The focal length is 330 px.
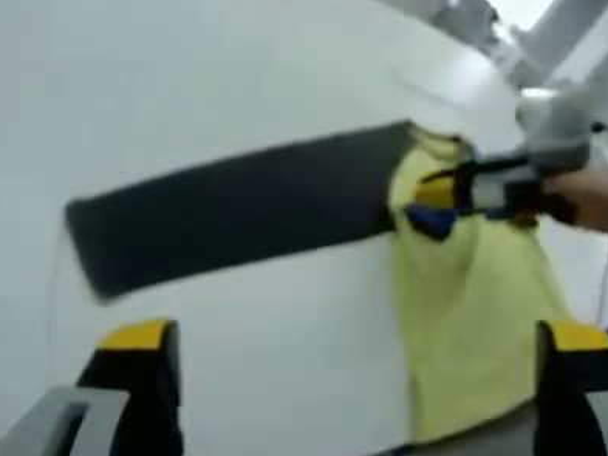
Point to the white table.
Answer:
(79, 57)

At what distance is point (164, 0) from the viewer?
17.13 inches

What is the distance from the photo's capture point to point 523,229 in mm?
451

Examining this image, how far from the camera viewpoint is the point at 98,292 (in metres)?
0.206

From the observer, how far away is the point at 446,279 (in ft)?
1.086

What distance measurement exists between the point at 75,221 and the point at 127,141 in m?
0.100

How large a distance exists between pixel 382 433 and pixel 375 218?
0.221 m

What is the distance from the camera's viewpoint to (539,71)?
9.331ft

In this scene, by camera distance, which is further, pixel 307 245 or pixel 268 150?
pixel 268 150

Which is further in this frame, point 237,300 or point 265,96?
point 265,96

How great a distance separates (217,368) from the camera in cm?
21.6

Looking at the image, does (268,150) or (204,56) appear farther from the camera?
(204,56)

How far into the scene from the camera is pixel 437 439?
9.11 inches

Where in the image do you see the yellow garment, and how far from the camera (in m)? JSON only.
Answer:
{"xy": [464, 303], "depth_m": 0.323}

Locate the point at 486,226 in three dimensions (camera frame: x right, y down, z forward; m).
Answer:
(0.256, 0.003, 0.415)

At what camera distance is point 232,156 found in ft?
1.053

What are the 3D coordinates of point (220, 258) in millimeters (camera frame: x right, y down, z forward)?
(-68, 26, 262)

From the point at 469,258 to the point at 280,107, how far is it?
0.988ft

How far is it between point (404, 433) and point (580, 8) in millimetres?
4981

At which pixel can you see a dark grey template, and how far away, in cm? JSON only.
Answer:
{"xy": [234, 210], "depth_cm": 29.0}
